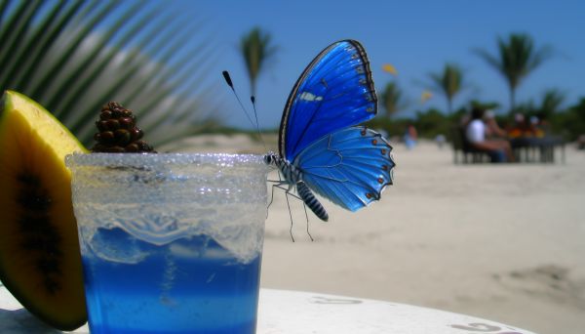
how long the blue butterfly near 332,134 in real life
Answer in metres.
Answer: 0.091 m
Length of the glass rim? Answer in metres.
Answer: 0.078 m
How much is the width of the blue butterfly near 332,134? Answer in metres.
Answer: 0.056 m
